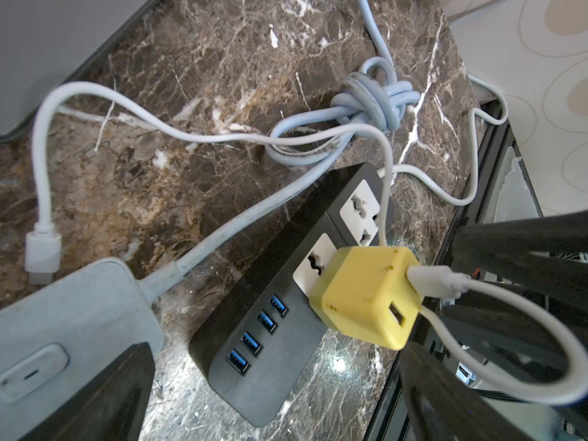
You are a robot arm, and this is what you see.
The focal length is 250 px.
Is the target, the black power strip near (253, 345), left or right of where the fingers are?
Left.
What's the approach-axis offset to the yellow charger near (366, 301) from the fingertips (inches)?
Around 0.8 inches.
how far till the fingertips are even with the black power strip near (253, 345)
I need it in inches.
Around 0.9 inches.
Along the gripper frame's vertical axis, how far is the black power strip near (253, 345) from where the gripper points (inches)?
0.9 inches down.
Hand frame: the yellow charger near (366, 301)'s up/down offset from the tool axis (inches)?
0.2 inches up.
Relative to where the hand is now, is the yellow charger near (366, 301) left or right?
Right.
